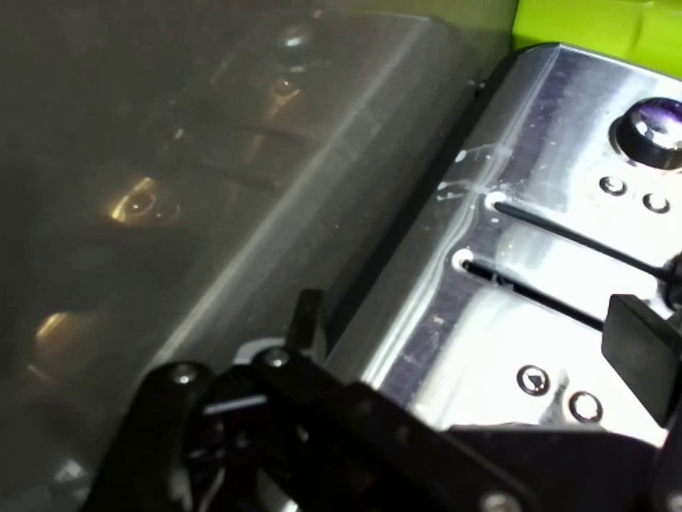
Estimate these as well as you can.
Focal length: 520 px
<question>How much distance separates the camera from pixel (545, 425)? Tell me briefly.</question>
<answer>17.8 cm or so.</answer>
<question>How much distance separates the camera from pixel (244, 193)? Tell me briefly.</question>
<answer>15.6 cm or so.</answer>
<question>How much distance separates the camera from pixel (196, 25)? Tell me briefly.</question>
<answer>11.9 cm or so.</answer>
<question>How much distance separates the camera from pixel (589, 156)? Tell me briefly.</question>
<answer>24.0 cm or so.</answer>
